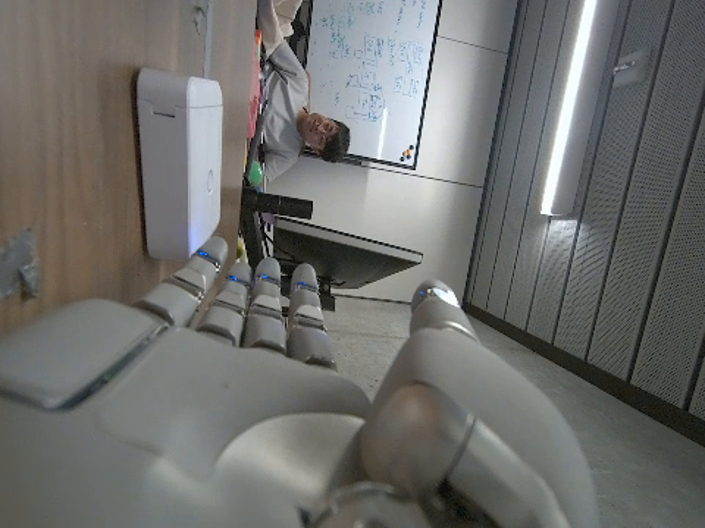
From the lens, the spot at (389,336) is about 1.68 m away.
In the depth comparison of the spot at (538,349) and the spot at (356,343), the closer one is the spot at (356,343).
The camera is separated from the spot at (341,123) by 1.73 m.
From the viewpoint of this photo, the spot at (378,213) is 2.22 m away.
